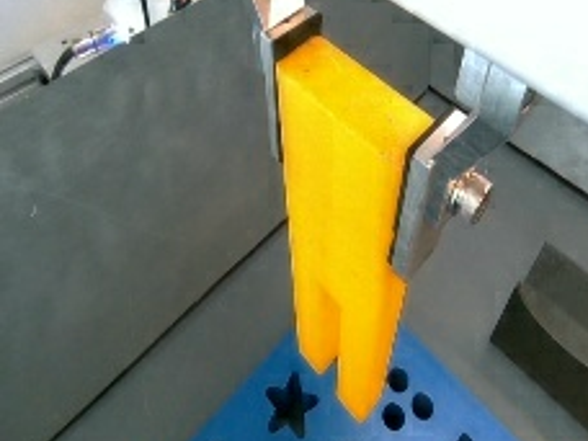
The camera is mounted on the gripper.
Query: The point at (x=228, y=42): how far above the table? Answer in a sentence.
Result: Its height is 132 mm.
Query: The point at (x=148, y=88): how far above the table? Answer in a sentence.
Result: Its height is 132 mm.
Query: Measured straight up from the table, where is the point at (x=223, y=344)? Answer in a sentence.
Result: Its height is 0 mm.
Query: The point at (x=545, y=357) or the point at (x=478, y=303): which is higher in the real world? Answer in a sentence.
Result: It's the point at (x=545, y=357).
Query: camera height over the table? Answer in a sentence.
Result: It's 369 mm up.
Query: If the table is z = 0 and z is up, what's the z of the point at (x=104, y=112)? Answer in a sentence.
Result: Its height is 134 mm.
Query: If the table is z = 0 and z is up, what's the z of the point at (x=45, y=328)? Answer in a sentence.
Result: It's 58 mm up.
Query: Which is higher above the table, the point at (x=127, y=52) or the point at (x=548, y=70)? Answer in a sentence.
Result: The point at (x=548, y=70) is higher.
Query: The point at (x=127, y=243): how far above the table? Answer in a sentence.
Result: It's 65 mm up.
